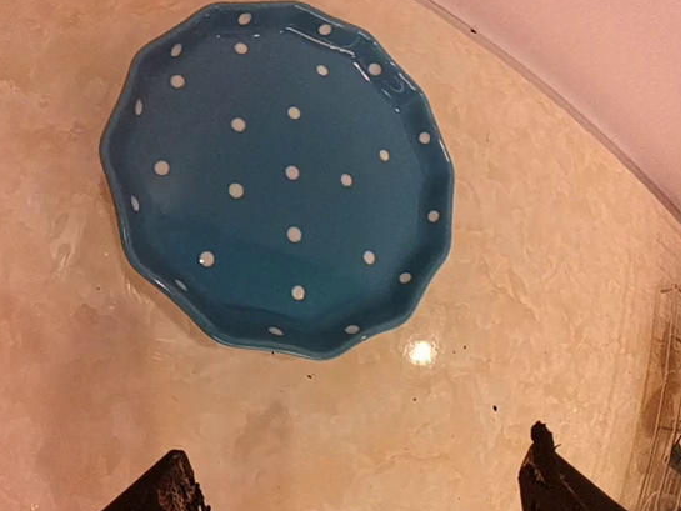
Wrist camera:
1. What's the 3D distance pixel x=674, y=397 to pixel x=411, y=221?
49.7 centimetres.
2. Estimate the camera's range to pixel x=560, y=426.
34.1 centimetres.
3. How far apart, point to point, are pixel x=113, y=362 and pixel x=510, y=186?
31.3 centimetres.
4. Is pixel x=674, y=397 set back farther from the camera than pixel x=537, y=352? Write 1 for yes and 0 for no.
1
5. Looking at this photo, what's the depth of pixel x=411, y=221?
25.9 centimetres.
6. How far from the camera would you say pixel x=510, y=186 is?
34.2 centimetres.
7. Distance of pixel x=113, y=362 from the lens?
20.6 centimetres.
